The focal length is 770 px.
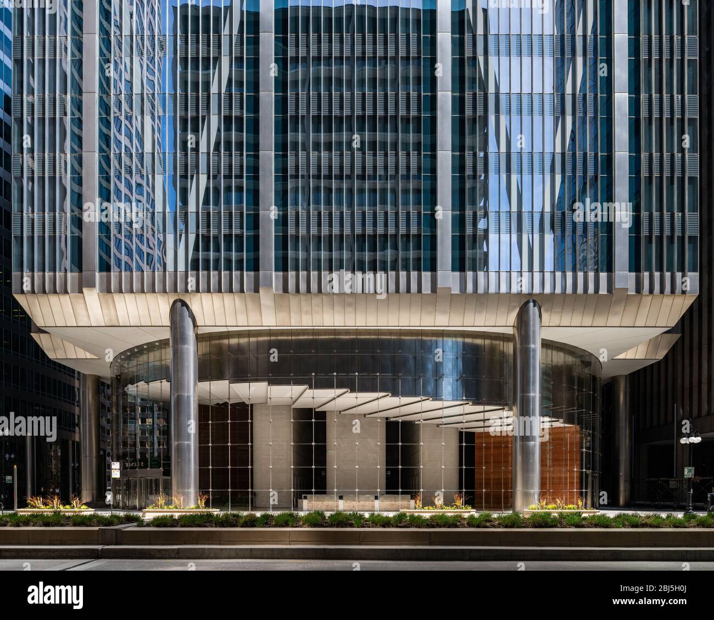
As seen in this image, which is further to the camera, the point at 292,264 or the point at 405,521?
the point at 292,264

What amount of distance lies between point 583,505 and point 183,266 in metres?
25.3

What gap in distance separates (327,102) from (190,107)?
674cm

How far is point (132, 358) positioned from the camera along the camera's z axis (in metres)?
43.5

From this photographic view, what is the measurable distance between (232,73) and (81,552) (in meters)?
25.1

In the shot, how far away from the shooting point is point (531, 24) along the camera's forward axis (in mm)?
38281

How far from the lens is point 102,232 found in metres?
37.5

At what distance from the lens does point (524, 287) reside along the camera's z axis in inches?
1481

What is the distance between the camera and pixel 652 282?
124 feet

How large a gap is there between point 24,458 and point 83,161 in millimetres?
43874

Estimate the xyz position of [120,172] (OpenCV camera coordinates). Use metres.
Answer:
(-11.60, -6.76, 37.78)

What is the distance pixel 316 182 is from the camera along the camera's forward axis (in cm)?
3788

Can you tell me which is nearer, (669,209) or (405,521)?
(405,521)

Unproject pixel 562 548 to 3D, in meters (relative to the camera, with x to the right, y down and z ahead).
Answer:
(5.44, 6.33, 20.42)

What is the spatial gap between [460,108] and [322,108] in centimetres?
684

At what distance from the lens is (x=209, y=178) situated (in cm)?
3784

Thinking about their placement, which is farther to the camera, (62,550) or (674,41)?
(674,41)

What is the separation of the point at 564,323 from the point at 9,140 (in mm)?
57900

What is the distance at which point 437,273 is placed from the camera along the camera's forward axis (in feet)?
123

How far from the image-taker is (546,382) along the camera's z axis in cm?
4138

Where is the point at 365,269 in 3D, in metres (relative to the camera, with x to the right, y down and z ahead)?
(0.42, -1.97, 37.66)
